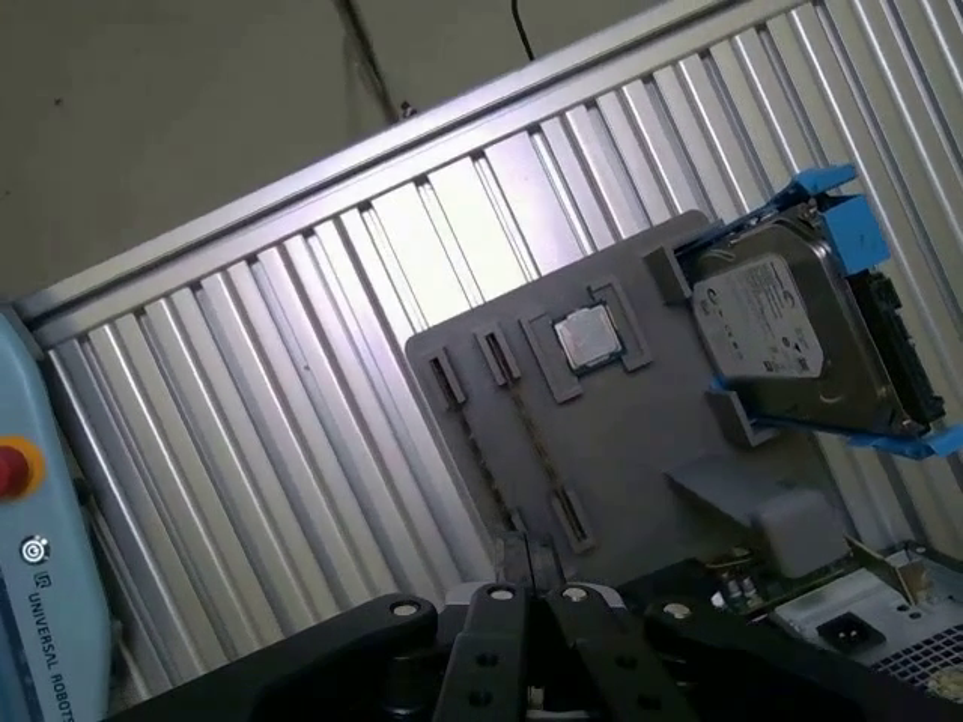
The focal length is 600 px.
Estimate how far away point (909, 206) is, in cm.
37.6
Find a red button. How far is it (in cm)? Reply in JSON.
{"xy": [15, 467], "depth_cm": 32.5}
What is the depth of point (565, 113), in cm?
37.5
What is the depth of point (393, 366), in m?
0.38
